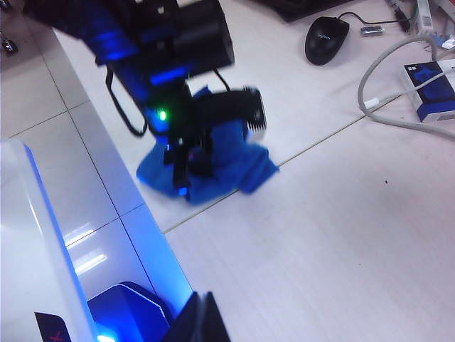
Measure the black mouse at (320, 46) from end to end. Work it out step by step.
Real span: about 9.0 cm
Edges: (312, 63), (335, 17)
Apparent span = sqrt((335 - 312)^2 + (63 - 17)^2) = 51 px
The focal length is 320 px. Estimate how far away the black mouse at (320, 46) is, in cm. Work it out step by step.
Depth = focal length * real span / apparent span = 320 * 9.0 / 51 = 56.5 cm
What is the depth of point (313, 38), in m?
0.543
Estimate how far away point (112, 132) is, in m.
0.501
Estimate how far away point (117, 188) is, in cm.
123.6
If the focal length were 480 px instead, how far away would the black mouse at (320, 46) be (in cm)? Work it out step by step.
Depth = focal length * real span / apparent span = 480 * 9.0 / 51 = 84.7 cm
